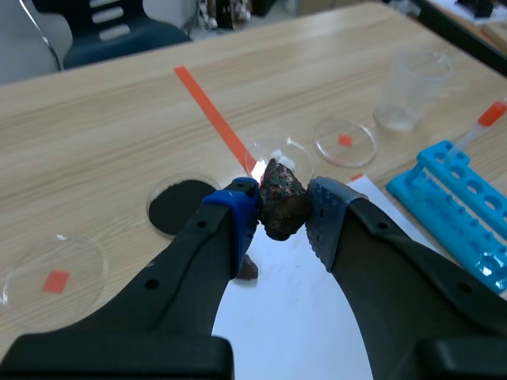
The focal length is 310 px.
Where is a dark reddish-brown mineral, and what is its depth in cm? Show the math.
Pixel: (286, 206)
Opposite edges: (260, 199), (309, 199)
Size in pixels = 309 - 260 = 49 px
Actual size ≈ 2.1 cm
Depth = focal length × actual size / size in pixels = 310 × 2.1 / 49 = 13.3 cm
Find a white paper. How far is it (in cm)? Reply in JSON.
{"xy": [287, 322], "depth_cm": 29.1}
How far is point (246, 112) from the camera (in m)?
0.459
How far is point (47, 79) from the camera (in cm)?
46.5
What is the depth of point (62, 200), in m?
0.346
